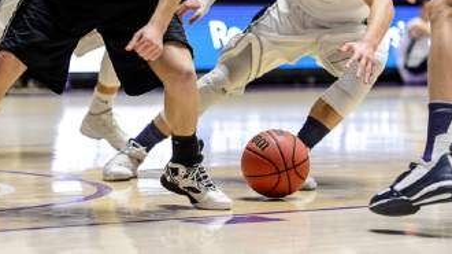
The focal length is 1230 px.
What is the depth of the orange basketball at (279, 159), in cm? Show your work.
Edge pixels: (240, 164), (310, 164)
Physical size ≈ 30.4 cm
Size in the image = 310 - 240 = 70 px
Depth = focal length × physical size / size in the image = 1230 × 30.4 / 70 = 534.2 cm
